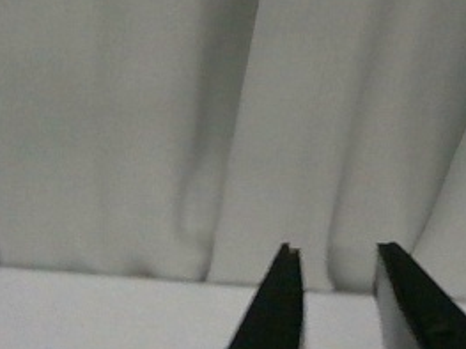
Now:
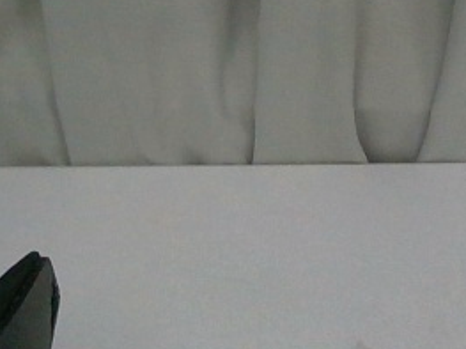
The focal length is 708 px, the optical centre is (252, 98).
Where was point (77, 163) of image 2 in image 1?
[7, 264]
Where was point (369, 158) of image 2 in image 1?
[336, 289]
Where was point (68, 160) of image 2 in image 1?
out of view
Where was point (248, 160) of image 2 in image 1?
[203, 278]
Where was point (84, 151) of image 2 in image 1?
[16, 252]
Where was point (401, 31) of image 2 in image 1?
[390, 168]
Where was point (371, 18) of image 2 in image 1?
[358, 153]
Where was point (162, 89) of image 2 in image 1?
[111, 202]
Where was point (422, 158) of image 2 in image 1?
hidden
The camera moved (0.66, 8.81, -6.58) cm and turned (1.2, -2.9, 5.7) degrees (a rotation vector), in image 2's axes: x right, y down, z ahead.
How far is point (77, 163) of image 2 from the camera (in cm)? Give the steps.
In image 1: (7, 264)
Lens distortion: small
Without the rotation = (7, 264) rotated by (-1.2, 2.9, -5.7) degrees = (63, 299)
Shift in y = 299 - 163 = 136 px
Pixels from centre = 299 - 98 = 201 px
Depth = (focal length * move down - pixels from centre * move ahead) / shift = (708 * 8.81 - 201 * (-6.58)) / 136 = (6237.48 - (-1322.58)) / 136 = 7560.06 / 136 = 55.6 cm
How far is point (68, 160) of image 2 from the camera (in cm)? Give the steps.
In image 1: out of view, so can't triangulate
Estimated depth ≈ 55.9 cm
